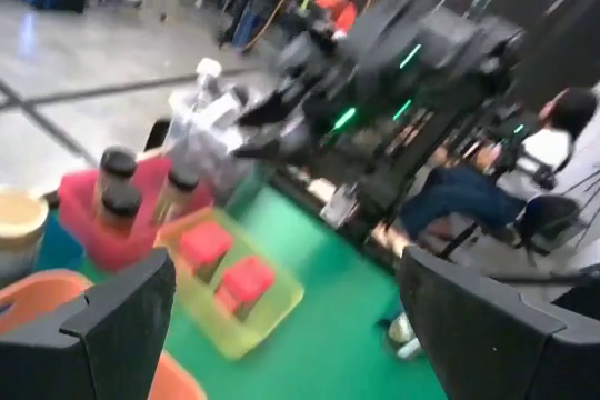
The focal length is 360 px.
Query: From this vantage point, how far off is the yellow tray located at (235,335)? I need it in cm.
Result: 42.9 cm
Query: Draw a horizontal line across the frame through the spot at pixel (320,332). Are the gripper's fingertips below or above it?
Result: above
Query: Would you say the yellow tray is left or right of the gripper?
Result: left
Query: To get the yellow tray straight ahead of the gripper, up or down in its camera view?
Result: down
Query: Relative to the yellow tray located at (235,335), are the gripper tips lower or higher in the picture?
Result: higher
